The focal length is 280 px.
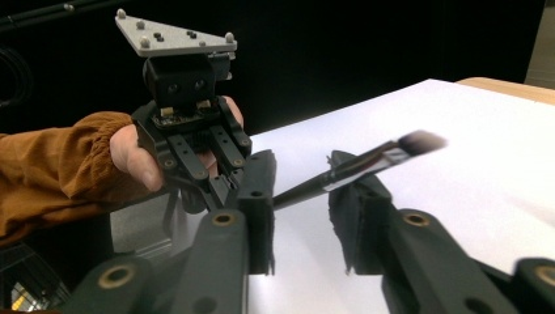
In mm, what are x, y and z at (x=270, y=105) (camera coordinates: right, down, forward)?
(-19, -168, 926)

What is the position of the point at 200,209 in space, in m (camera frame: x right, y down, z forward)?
(-0.067, 0.047, 0.253)

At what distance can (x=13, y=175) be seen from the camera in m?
0.29

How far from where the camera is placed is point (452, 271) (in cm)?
5.3

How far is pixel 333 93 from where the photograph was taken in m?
0.95

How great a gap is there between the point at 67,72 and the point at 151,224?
83.1cm

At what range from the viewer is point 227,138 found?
0.20m

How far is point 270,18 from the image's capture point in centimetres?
82.6

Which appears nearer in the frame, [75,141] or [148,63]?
[148,63]

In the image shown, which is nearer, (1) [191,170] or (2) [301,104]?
(1) [191,170]

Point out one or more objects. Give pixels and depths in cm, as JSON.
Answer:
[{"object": "brush", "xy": [354, 164], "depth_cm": 7.3}]

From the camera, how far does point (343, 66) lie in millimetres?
917

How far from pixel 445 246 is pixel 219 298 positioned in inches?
1.89

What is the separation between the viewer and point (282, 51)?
33.99 inches

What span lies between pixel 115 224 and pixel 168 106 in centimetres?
161.1

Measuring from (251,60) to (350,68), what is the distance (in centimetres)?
32.2

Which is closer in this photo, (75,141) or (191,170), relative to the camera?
(191,170)

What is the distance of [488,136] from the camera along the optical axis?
0.34 meters
